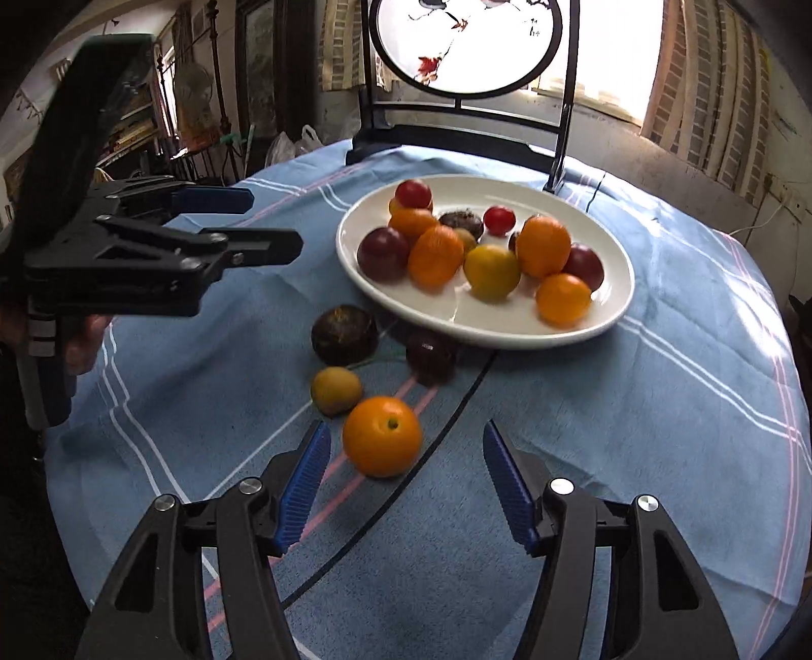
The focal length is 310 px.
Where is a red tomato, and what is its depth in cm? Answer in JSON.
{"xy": [497, 219], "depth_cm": 26.7}
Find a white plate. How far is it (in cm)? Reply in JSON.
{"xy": [511, 324], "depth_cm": 20.3}
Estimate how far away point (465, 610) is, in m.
0.098
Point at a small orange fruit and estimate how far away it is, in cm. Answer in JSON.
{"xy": [381, 436], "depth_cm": 12.7}
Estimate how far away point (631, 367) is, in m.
0.184
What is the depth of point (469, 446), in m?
0.156
